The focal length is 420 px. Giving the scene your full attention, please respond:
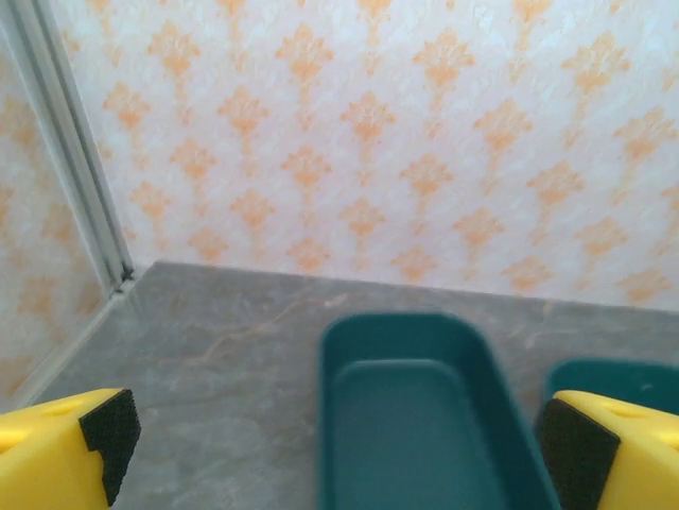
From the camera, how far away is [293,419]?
399mm

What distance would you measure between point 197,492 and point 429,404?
22.3 cm

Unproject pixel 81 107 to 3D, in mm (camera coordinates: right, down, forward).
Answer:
(-305, -178, 499)

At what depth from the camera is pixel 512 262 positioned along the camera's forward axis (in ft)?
1.733

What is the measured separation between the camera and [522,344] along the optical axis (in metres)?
0.482

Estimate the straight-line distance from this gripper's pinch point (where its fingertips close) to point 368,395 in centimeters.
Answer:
34.3

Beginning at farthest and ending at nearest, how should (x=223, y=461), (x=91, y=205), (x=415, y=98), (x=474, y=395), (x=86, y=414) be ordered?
(x=91, y=205) > (x=415, y=98) > (x=474, y=395) > (x=223, y=461) > (x=86, y=414)

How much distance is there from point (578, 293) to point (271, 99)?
1.489 ft

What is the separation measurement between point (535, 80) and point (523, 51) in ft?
0.101

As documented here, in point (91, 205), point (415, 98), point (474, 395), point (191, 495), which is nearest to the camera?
point (191, 495)

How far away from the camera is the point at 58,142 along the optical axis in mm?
491

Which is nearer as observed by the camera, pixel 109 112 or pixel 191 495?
pixel 191 495

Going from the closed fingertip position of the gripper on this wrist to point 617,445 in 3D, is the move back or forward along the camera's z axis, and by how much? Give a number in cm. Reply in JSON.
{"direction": "back", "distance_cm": 2.3}

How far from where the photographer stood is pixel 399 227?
0.525m

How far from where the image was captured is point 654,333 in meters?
0.500

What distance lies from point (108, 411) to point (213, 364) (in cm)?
39.0

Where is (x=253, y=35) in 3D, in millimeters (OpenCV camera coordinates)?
(-84, -228, 430)

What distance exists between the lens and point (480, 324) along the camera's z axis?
1.667 feet

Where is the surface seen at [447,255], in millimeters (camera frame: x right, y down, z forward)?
(145, -1, 537)

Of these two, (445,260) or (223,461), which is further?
(445,260)

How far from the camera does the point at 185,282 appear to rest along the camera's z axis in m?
0.570

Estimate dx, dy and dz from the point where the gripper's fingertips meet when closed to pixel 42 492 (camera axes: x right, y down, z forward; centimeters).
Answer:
(-4.7, 0.2, -2.9)

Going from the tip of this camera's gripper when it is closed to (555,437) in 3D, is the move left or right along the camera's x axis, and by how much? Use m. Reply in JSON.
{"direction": "right", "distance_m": 0.046}

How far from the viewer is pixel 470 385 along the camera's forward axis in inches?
16.25

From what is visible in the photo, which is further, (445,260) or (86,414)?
(445,260)

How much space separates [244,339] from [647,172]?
48.1 centimetres

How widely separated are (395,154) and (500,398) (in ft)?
0.906
